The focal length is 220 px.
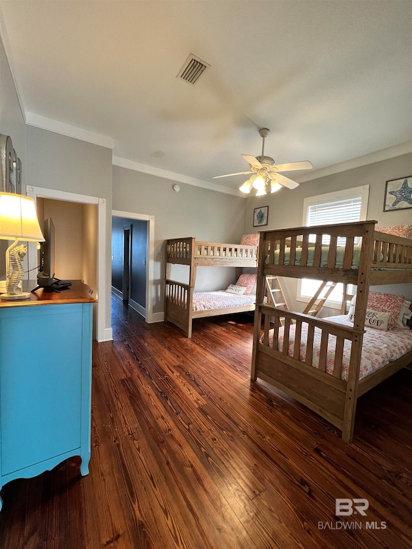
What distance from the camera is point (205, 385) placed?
2.21 m

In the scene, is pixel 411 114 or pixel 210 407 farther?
pixel 411 114

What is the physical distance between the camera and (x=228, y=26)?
1.47 m

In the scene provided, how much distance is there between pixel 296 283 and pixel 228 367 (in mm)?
2239

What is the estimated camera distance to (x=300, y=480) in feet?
4.24

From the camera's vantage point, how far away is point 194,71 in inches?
71.8

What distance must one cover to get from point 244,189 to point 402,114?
173 cm

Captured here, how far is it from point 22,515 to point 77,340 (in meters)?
0.84

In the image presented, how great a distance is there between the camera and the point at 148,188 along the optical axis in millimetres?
3930

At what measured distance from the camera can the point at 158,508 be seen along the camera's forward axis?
1119 mm

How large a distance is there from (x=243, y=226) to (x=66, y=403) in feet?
15.6

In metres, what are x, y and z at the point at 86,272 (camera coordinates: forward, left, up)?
(4.03, 2.18, 0.04)

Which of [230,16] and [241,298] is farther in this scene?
[241,298]

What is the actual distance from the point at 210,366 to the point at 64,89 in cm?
322

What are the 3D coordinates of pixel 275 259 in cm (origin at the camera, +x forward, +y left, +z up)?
(215, -67, 14)

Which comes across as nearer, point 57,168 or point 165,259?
point 57,168

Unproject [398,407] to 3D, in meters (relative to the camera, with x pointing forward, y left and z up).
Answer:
(2.02, -1.76, -1.22)

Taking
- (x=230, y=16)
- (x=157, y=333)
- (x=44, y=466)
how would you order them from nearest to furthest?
(x=44, y=466), (x=230, y=16), (x=157, y=333)

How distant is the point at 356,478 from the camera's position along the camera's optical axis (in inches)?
52.2

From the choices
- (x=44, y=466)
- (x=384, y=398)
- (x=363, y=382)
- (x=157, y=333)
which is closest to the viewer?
(x=44, y=466)

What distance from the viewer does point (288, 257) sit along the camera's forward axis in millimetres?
2014

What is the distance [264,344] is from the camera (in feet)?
7.32

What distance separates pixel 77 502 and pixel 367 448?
1.85 meters
